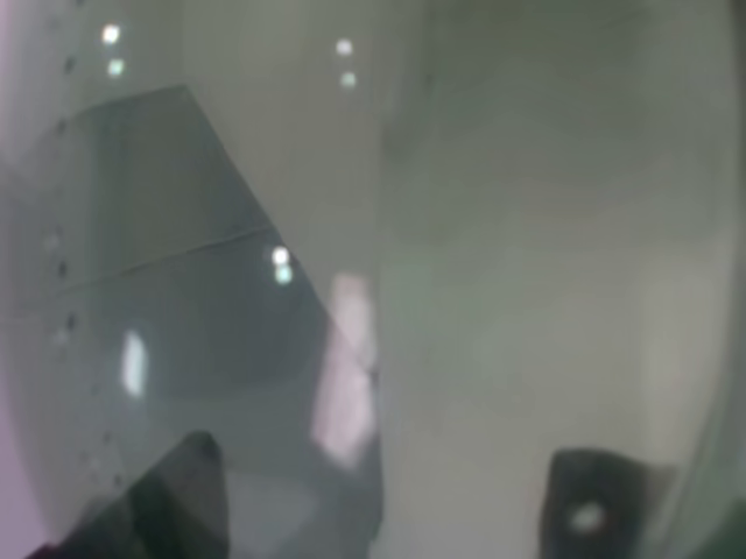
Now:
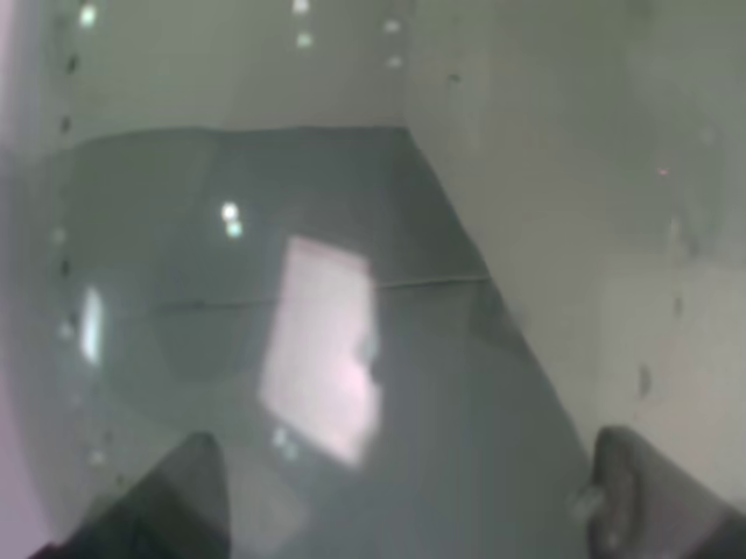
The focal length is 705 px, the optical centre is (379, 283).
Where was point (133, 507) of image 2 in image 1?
on the gripper
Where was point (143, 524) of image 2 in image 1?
on the gripper
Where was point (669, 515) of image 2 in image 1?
on the gripper
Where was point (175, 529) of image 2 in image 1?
on the gripper
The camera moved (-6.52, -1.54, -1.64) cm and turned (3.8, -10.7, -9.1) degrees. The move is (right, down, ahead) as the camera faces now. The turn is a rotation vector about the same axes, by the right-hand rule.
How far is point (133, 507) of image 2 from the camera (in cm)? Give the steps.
In image 1: it moves with the camera, so can't triangulate
Depth by eye ≈ 9.4 cm
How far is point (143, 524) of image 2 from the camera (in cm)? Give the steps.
In image 1: it moves with the camera, so can't triangulate
Depth by eye ≈ 9.0 cm
